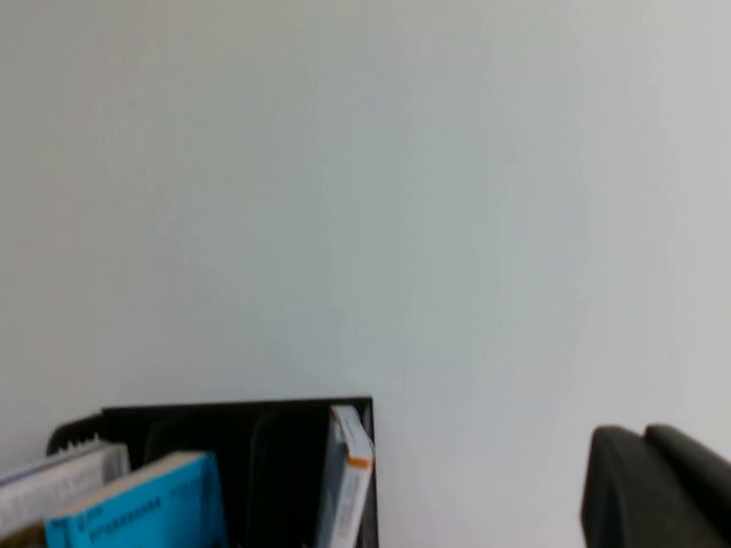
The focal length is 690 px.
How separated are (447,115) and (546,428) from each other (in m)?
0.28

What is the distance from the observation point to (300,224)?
0.61m

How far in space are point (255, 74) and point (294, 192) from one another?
0.357ft

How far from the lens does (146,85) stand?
2.025 feet

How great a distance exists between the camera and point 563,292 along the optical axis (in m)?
0.59

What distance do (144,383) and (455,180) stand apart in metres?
0.33

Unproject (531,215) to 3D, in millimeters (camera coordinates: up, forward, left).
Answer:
(63, 592, -144)

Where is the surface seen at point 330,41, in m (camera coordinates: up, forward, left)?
(0.216, 0.606, 0.028)

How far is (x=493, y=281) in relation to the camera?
59.6 cm

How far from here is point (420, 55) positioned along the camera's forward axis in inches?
23.61

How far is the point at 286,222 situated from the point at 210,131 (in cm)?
10.4

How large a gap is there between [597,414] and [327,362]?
23.5cm

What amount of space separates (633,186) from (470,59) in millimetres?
174

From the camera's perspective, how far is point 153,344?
61.5cm

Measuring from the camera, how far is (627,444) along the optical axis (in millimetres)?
105

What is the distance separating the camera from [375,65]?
1.979 ft

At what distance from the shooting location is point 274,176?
24.03 inches

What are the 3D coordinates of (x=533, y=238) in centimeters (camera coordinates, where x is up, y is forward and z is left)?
(4.4, 59.2, -14.6)
